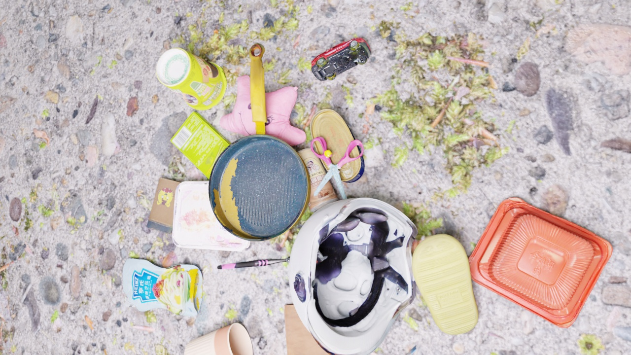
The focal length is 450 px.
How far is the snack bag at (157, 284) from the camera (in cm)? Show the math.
Opposite edges: (122, 283), (203, 292)
Real size ≈ 17.3 cm
Size in the image = sqrt((203 - 122)^2 + (292 - 283)^2) = 81 px
Depth = focal length * real size / size in the image = 450 * 17.3 / 81 = 96.1 cm
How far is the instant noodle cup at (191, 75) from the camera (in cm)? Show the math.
Opposite edges: (156, 63), (224, 94)
Real size ≈ 15.6 cm
Size in the image = sqrt((224 - 156)^2 + (94 - 63)^2) = 75 px
Depth = focal length * real size / size in the image = 450 * 15.6 / 75 = 93.6 cm
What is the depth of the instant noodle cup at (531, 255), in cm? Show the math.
Opposite edges: (483, 231), (592, 289)
Real size ≈ 20.0 cm
Size in the image = sqrt((592 - 483)^2 + (289 - 231)^2) = 123 px
Depth = focal length * real size / size in the image = 450 * 20.0 / 123 = 73.2 cm
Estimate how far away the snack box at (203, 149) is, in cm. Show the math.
Opposite edges: (192, 111), (208, 178)
Real size ≈ 14.6 cm
Size in the image = sqrt((208 - 192)^2 + (178 - 111)^2) = 69 px
Depth = focal length * real size / size in the image = 450 * 14.6 / 69 = 95.2 cm
